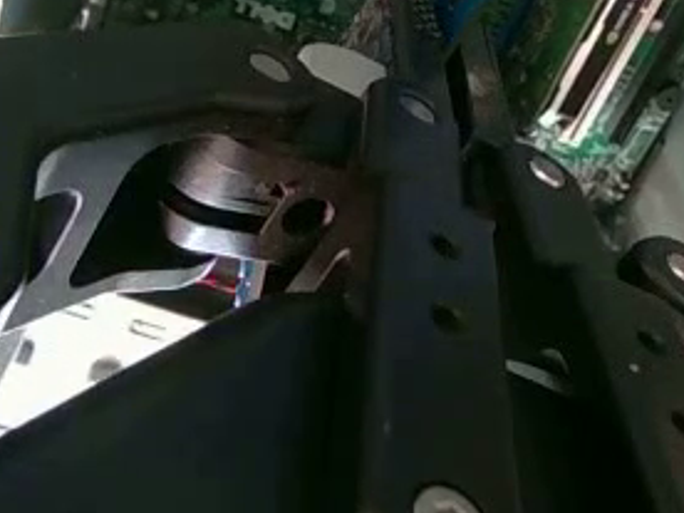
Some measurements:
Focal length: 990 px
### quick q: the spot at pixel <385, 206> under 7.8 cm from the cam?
No.

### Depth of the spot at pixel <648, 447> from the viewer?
Approx. 8.3 cm.

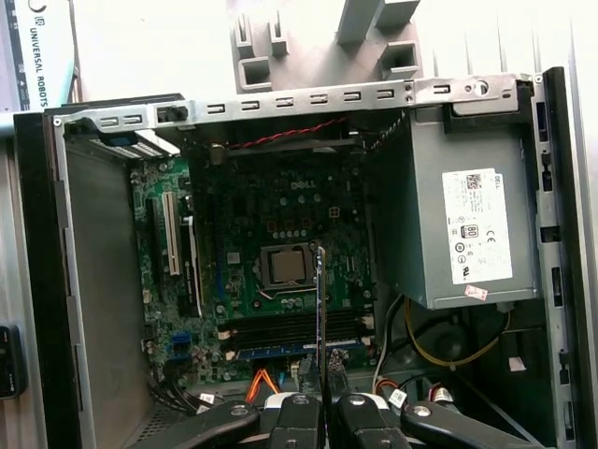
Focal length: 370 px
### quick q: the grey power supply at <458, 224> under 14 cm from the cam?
No.

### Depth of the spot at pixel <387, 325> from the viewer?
Approx. 39.4 cm.

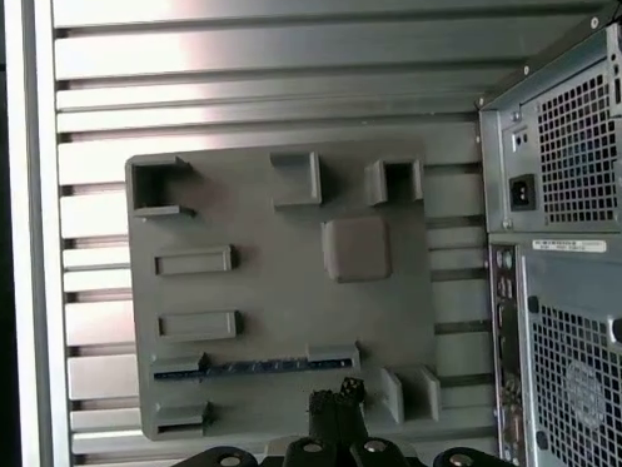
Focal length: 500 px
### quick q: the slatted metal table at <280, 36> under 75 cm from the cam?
Yes.

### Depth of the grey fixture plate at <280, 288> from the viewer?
Approx. 36.3 cm.

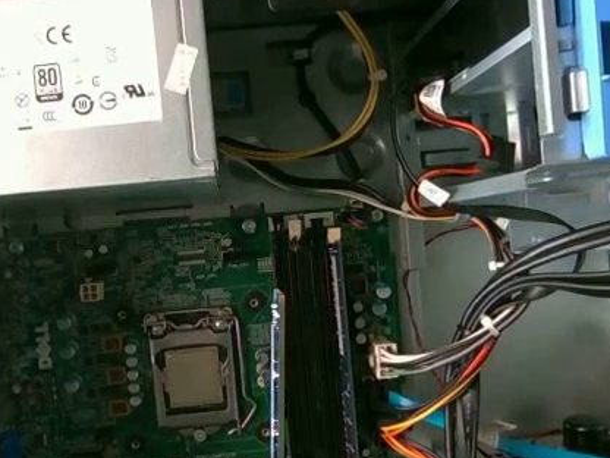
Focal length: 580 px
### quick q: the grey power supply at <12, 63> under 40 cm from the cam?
Yes.

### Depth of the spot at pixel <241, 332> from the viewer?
Approx. 32.6 cm.

